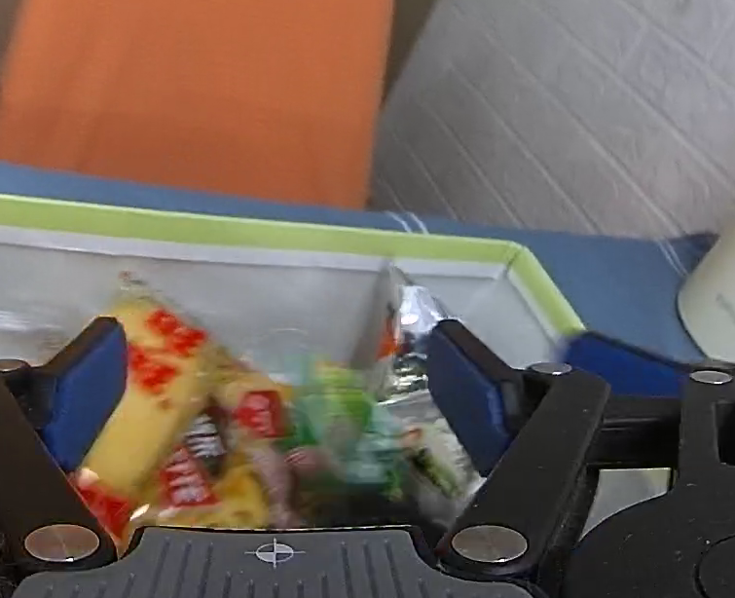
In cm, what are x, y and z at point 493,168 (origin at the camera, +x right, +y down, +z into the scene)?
(17.2, -17.2, 96.9)

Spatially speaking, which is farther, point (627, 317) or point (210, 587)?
point (627, 317)

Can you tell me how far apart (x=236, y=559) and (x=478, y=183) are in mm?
959

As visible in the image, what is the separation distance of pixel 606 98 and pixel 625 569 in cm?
82.3

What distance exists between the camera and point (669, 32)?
72.6cm

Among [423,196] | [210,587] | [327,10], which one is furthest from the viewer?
[423,196]

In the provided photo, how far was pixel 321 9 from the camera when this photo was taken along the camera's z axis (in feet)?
2.12

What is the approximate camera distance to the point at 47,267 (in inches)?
9.58

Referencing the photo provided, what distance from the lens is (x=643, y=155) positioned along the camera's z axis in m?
0.77

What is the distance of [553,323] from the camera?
33.3 cm

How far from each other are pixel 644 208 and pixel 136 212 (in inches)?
25.65

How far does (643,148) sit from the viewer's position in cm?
76.4

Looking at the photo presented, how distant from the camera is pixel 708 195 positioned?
69.6 centimetres

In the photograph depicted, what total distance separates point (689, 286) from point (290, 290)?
41.2 centimetres

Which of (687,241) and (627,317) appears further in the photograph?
(687,241)

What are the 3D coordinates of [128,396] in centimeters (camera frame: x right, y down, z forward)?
(-6.8, 3.0, 20.2)

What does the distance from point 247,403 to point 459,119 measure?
85.1 cm

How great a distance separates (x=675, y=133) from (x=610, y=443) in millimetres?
724

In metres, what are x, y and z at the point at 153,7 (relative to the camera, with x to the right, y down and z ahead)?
(-0.182, -0.247, 0.568)

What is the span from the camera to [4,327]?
0.839 ft

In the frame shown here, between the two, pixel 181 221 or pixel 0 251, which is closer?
pixel 0 251

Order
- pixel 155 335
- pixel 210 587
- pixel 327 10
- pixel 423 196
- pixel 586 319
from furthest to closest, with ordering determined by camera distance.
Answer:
pixel 423 196
pixel 327 10
pixel 586 319
pixel 155 335
pixel 210 587

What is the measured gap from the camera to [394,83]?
115.9cm
